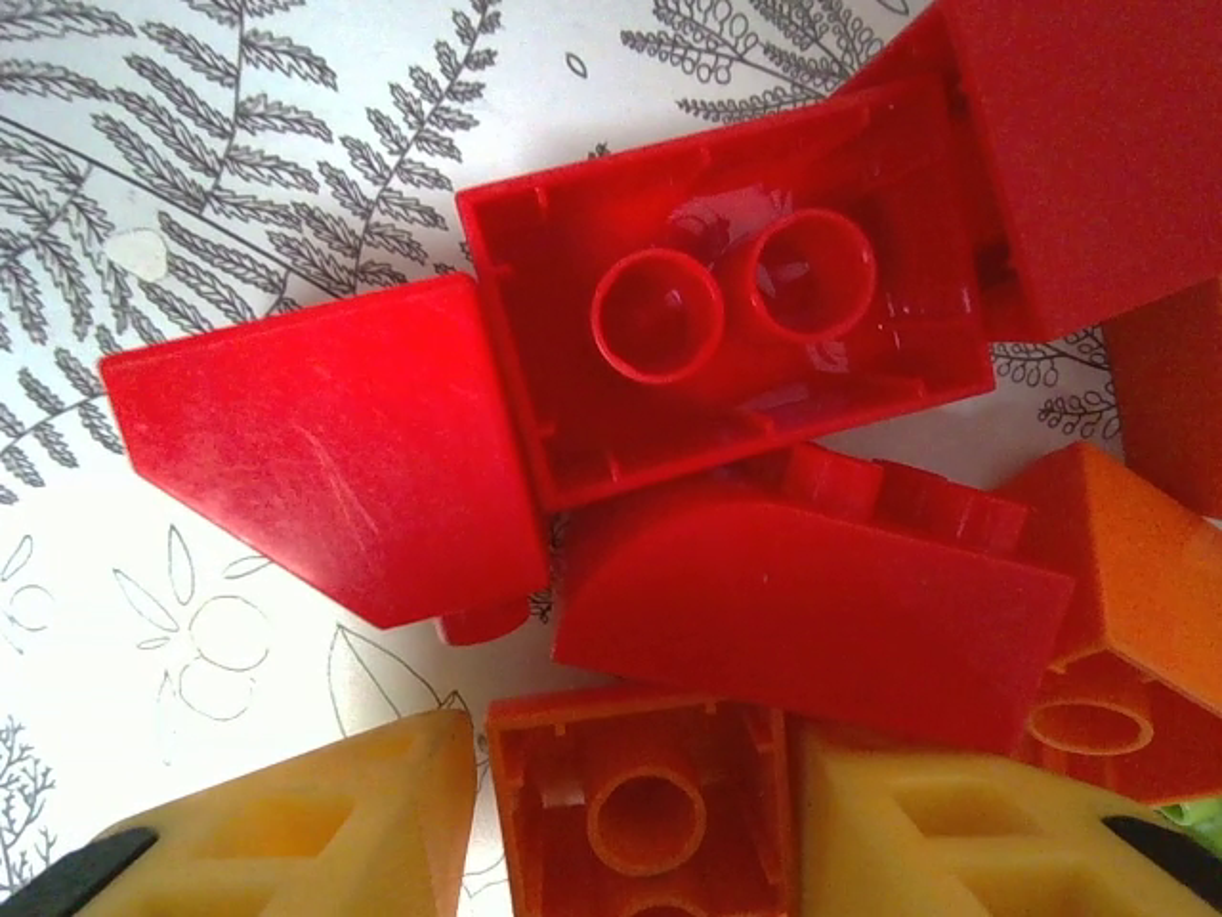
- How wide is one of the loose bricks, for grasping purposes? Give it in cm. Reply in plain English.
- Somewhere near 2.5 centimeters.
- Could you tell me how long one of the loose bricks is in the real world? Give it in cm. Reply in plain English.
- Roughly 4.9 centimeters.
